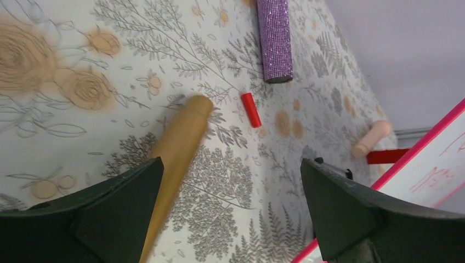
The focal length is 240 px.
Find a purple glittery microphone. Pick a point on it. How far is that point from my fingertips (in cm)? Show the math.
Where the fingertips would meet: pixel (230, 163), depth ≈ 14.9 cm
Purple glittery microphone: pixel (273, 17), depth ≈ 29.3 cm
Ahead = object depth − fingertip depth = 29.3 − 14.9 = 14.4 cm
Right of the fingertips ≈ 5.2 cm
Down from the fingertips ≈ -16.4 cm
Total distance = √(ahead² + right² + down²) = √(14.4² + 5.2² + (-16.4)²) = 22.4 cm
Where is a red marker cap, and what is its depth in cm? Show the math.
Pixel: (246, 97)
Edges: (245, 93), (258, 127)
Size in the image = √((258 − 245)² + (127 − 93)²) = 36 px
Real size ≈ 4.2 cm
Depth = focal length × real size / size in the image = 240 × 4.2 / 36 = 28.0 cm
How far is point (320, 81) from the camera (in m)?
0.446
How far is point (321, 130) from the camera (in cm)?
41.9
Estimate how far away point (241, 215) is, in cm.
24.8
